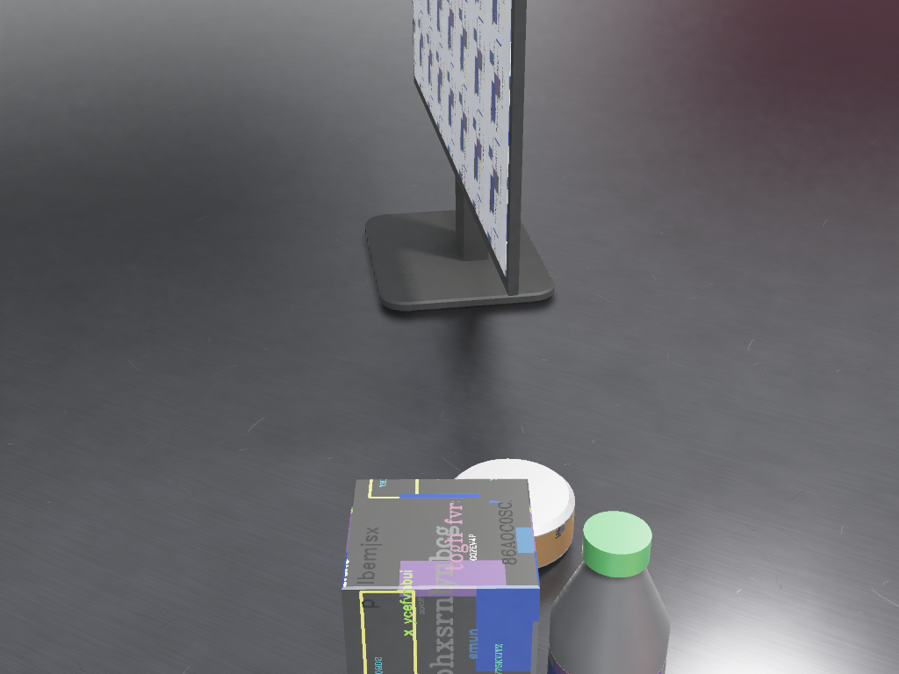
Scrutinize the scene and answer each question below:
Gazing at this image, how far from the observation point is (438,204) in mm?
1260

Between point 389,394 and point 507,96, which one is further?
point 389,394

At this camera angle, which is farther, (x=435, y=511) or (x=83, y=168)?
(x=83, y=168)

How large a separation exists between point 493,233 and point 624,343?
0.604 feet

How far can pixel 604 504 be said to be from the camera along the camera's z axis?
770mm

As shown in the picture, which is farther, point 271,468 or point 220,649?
point 271,468

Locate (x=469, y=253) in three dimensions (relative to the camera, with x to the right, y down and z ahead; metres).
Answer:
(0.020, -0.084, 1.098)

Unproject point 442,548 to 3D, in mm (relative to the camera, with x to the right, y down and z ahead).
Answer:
(-3, 81, 421)

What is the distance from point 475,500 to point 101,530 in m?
0.394

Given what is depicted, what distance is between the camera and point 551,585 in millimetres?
696

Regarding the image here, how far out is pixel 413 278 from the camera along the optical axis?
1.067 metres

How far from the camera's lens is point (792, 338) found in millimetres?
979

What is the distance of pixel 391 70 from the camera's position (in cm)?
176.5

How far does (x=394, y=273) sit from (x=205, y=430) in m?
0.295

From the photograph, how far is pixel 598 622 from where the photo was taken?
19.09 inches

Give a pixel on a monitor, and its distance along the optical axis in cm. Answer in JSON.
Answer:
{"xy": [483, 161], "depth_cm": 88.6}

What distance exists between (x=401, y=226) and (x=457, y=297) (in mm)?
180

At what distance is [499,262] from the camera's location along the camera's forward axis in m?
0.850
